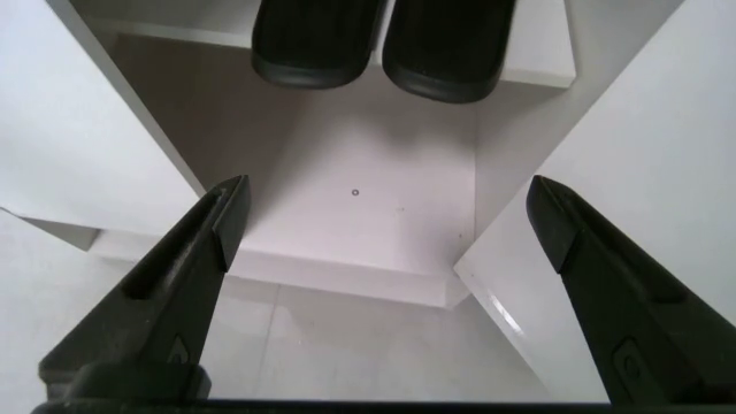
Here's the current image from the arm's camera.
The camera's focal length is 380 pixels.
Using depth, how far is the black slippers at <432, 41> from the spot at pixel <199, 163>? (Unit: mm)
348 millimetres.
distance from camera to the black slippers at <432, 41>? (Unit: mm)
208 millimetres.
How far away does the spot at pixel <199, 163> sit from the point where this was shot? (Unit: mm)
457 millimetres.
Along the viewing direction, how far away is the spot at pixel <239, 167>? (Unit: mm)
446 millimetres.
